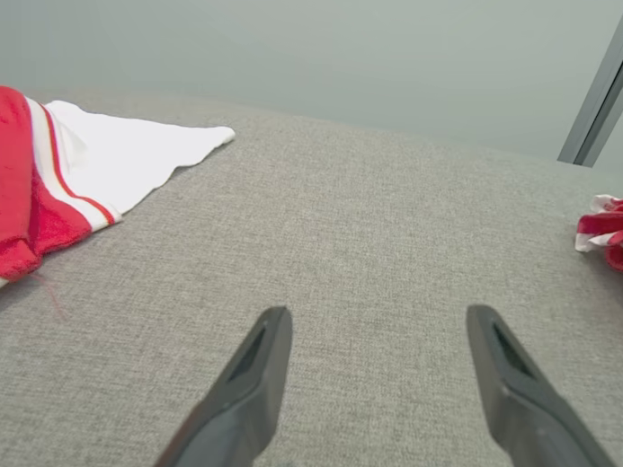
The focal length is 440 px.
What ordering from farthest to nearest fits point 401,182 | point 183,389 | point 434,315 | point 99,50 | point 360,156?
point 99,50, point 360,156, point 401,182, point 434,315, point 183,389

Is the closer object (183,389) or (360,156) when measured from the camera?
(183,389)

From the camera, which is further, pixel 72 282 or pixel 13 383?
pixel 72 282

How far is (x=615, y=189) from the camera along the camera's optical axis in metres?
0.326

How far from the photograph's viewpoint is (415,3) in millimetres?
560

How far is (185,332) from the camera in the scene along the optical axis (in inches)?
7.29

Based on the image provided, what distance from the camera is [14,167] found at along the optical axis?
0.220m

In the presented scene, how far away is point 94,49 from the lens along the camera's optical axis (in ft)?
2.166

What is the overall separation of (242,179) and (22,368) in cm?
15.0

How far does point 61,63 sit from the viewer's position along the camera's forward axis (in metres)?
0.678

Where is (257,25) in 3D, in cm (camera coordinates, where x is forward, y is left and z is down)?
(60.8, 6.8, -26.8)

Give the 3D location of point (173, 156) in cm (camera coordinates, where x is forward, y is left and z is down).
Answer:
(29.4, 8.4, -4.6)

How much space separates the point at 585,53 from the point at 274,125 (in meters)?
0.463

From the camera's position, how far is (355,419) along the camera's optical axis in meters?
0.157

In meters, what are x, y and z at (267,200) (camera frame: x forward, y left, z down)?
(0.265, 0.025, -0.018)

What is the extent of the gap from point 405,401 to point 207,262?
0.111 metres

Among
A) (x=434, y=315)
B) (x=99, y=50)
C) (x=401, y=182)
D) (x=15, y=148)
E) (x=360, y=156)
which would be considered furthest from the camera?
(x=99, y=50)

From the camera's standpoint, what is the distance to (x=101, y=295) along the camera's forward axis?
0.658ft

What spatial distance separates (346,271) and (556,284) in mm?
110

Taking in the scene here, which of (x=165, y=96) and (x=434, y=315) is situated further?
(x=165, y=96)

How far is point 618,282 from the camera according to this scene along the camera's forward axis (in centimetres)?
21.8

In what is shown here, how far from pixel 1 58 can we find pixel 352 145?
594mm

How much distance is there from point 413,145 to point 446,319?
207mm
